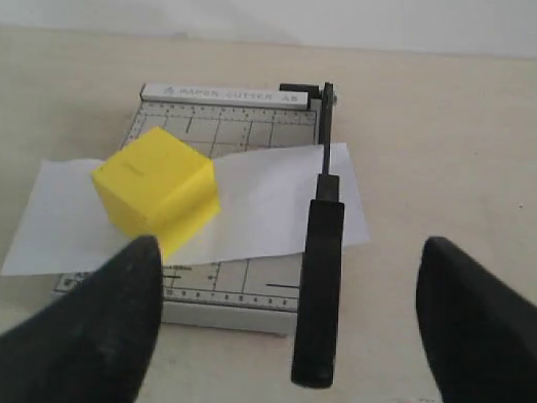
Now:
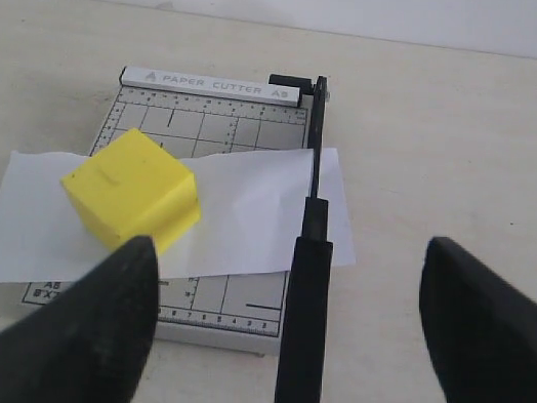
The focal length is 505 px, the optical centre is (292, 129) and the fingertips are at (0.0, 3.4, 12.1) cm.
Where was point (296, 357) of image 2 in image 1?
[311, 310]
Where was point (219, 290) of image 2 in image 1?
[240, 273]
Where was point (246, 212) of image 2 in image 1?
[262, 202]
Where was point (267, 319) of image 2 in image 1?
[287, 296]
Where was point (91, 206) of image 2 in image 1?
[119, 194]
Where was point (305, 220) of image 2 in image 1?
[318, 191]
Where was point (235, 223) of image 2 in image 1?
[252, 212]
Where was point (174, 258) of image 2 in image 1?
[196, 246]
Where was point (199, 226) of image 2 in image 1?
[219, 216]
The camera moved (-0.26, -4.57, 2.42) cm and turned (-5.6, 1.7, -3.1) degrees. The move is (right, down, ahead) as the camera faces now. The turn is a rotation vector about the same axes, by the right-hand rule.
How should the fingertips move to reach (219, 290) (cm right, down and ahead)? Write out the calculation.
Same point in image 1: (240, 273)
Lens distortion: small
With the camera's turn undone = (240, 273) rotated by (5.6, -1.7, 3.1) degrees = (220, 218)
Shift in y = 218 - 290 = -72 px
Pixels from centre = 218 - 129 = 89 px
Depth = (focal length × move down - pixels from centre × move ahead) / shift = (505 × (-4.57) - 89 × 2.42) / (-72) = (-2307.85 - 215.38) / (-72) = -2523.23 / (-72) = 35.0 cm
Right of the camera = (x - centre x) × depth / focal length = (219 - 292) × 35.0 / 505 = -5.1 cm
Down from the camera = (y - centre y) × depth / focal length = (290 - 129) × 35.0 / 505 = 11.2 cm
Offset = (right, down, depth) - fingertips = (-5.1, 11.2, 35.0) - (0.0, 3.4, 12.1) = (-5.1, 7.8, 22.9) cm
Between the fingers? no
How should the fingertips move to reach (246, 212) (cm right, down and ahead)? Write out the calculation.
Same point in image 1: (262, 202)
Lens distortion: small
With the camera's turn undone = (262, 202) rotated by (5.6, -1.7, 3.1) degrees = (245, 150)
Shift in y = 150 - 212 = -62 px
Pixels from centre = 150 - 129 = 21 px
Depth = (focal length × move down - pixels from centre × move ahead) / shift = (505 × (-4.57) - 21 × 2.42) / (-62) = (-2307.85 - 50.82) / (-62) = -2358.67 / (-62) = 38.0 cm
Right of the camera = (x - centre x) × depth / focal length = (246 - 292) × 38.0 / 505 = -3.5 cm
Down from the camera = (y - centre y) × depth / focal length = (212 - 129) × 38.0 / 505 = 6.2 cm
Offset = (right, down, depth) - fingertips = (-3.5, 6.2, 38.0) - (0.0, 3.4, 12.1) = (-3.5, 2.8, 25.9) cm
Between the fingers? no
